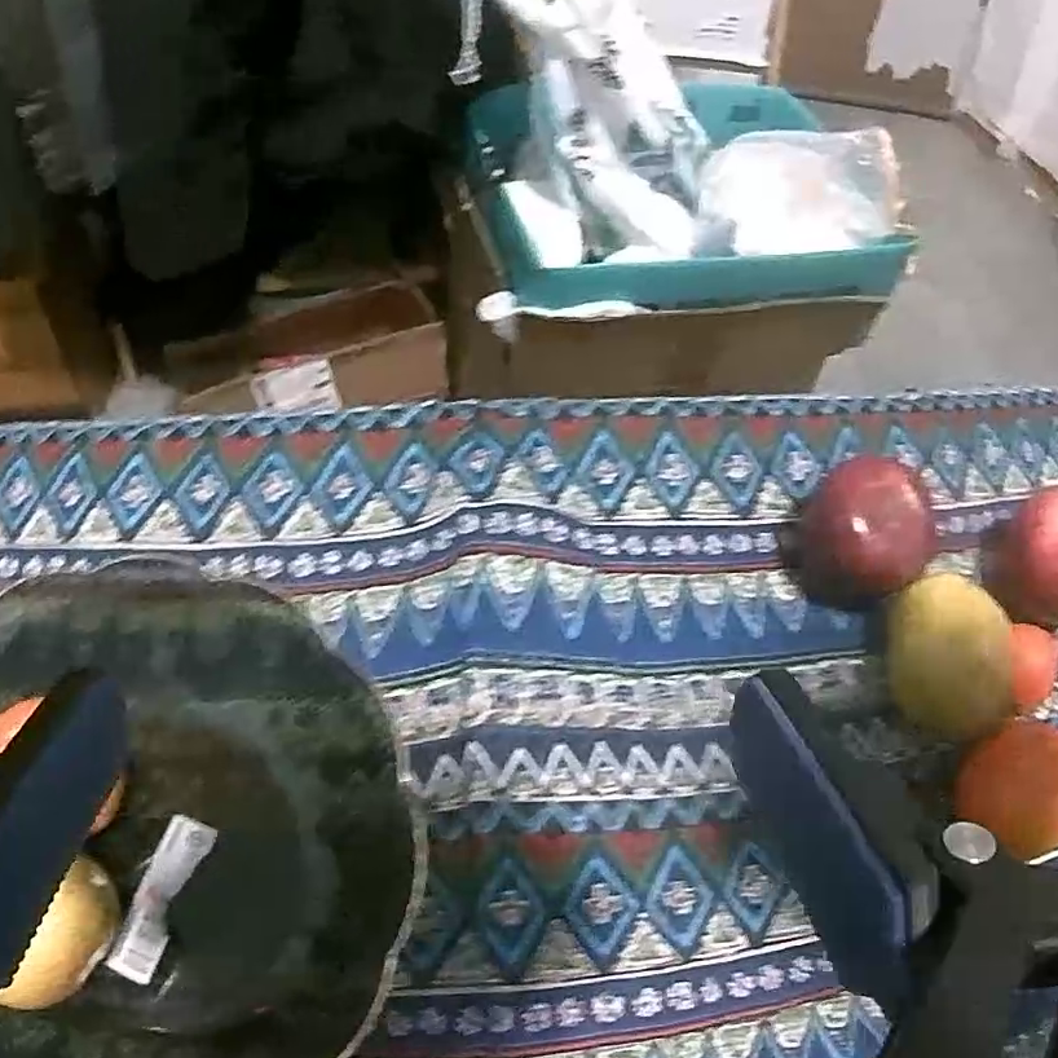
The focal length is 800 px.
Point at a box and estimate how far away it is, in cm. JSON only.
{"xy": [353, 347], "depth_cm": 76.3}
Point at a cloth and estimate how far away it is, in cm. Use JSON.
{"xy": [620, 1041], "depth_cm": 21.8}
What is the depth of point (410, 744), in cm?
30.8
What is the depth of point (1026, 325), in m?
1.070
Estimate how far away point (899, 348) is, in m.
1.023
